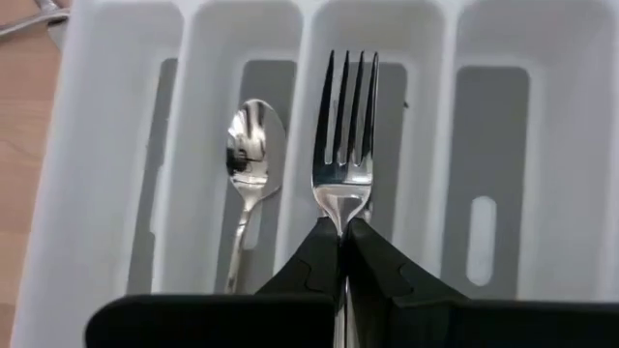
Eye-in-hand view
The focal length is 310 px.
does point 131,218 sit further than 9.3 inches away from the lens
No
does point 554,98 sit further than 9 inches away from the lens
No
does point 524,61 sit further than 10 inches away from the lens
No
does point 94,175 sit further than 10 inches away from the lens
No
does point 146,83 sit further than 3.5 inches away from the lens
Yes
